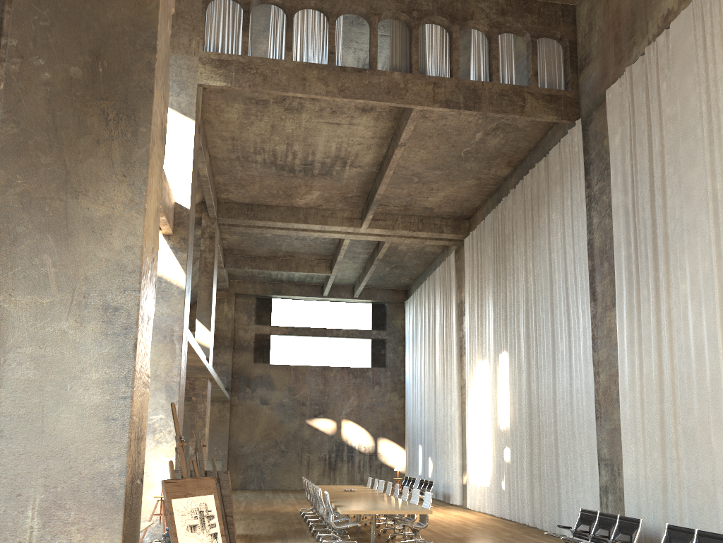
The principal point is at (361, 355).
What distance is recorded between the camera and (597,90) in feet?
41.4

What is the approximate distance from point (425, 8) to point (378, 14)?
3.40ft

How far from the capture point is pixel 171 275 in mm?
11472

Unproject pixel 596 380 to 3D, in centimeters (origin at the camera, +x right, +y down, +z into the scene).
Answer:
(464, 50, 1223)

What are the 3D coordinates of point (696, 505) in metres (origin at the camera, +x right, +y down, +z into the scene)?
(4.88, 2.18, 9.05)

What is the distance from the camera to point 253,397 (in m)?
27.9

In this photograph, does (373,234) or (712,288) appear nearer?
(712,288)

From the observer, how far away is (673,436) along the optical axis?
9548 mm

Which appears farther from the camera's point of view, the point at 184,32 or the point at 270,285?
the point at 270,285

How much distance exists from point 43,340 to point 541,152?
13.5m

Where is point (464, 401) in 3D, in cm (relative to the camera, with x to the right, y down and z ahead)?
(338, 152, 2029)

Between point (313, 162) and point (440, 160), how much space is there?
11.1 feet

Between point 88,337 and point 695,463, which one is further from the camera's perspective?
point 695,463

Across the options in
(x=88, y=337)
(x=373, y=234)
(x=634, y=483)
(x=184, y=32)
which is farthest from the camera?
(x=373, y=234)

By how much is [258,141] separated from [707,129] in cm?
1017

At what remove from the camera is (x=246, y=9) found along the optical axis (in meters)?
12.5

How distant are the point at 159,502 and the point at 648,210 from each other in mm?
9731

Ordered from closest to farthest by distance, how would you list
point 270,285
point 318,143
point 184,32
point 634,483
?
point 634,483 → point 184,32 → point 318,143 → point 270,285

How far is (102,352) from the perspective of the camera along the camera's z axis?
14.7 feet

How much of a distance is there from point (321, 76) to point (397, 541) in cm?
943

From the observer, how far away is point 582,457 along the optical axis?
1239 cm

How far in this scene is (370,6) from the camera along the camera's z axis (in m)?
12.9

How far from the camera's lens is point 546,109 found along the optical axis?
13206 millimetres
